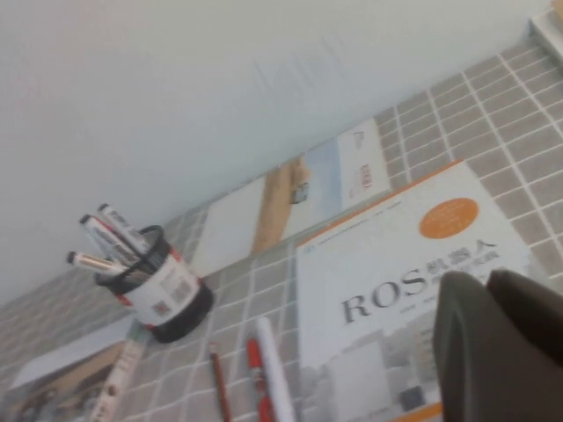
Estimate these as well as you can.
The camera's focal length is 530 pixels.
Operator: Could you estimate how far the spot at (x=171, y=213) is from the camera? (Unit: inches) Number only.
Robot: 35.6
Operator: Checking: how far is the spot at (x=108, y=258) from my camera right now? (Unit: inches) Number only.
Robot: 22.8
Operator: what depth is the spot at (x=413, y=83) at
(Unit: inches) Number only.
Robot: 29.1
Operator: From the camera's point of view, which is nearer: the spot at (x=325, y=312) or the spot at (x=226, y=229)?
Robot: spot at (x=325, y=312)
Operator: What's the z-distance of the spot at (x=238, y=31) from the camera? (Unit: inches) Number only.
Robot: 28.1
